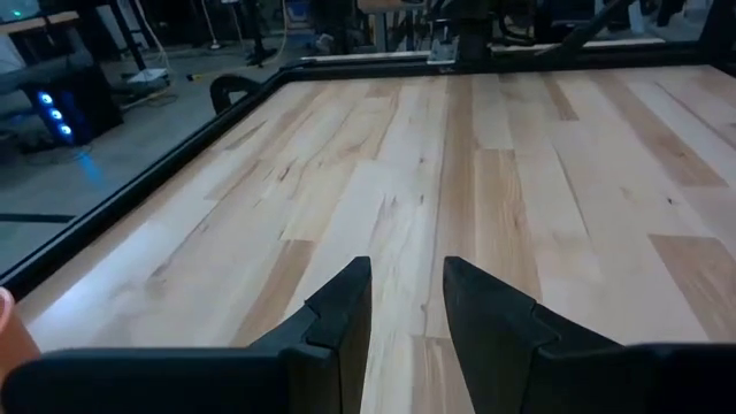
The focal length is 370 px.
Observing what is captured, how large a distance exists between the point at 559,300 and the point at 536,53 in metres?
0.524

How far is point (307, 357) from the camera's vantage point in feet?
0.137

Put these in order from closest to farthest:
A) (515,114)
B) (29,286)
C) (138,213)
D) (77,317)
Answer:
(77,317) < (29,286) < (138,213) < (515,114)

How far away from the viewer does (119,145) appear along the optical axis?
2.794 metres

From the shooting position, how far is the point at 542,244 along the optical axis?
0.948 feet

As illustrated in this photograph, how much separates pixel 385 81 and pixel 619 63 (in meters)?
0.371

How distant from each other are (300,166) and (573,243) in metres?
0.292

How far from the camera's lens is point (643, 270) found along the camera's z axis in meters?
0.257

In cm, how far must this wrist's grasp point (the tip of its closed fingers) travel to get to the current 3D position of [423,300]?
15.8

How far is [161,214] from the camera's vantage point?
385 mm

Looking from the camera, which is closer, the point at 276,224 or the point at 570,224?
the point at 570,224

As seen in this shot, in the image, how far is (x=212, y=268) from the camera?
1.021ft

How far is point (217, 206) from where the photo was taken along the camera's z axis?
385 mm

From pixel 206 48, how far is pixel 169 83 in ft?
3.131

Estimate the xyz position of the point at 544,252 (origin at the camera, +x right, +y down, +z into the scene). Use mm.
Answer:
(131, 32, 282)

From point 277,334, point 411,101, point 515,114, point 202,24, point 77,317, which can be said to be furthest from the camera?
point 202,24

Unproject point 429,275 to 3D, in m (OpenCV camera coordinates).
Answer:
(0.043, 0.048, 0.277)

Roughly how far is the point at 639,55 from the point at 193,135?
27.22 inches

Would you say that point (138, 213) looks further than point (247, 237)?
Yes

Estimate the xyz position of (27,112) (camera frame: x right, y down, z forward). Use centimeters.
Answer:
(-279.7, -79.7, 299.2)

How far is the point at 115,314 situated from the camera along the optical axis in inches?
11.10

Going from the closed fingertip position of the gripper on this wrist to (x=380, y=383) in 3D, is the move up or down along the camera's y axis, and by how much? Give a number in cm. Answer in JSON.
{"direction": "down", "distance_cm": 8.1}

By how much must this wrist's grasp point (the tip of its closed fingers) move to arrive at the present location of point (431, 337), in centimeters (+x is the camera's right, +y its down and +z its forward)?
(2.8, 6.1, 12.6)

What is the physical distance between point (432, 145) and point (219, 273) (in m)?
0.269

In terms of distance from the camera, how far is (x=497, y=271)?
0.272m

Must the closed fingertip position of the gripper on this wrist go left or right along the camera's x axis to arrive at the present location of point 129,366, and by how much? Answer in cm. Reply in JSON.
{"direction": "left", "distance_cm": 3.3}

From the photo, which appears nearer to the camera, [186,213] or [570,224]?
[570,224]
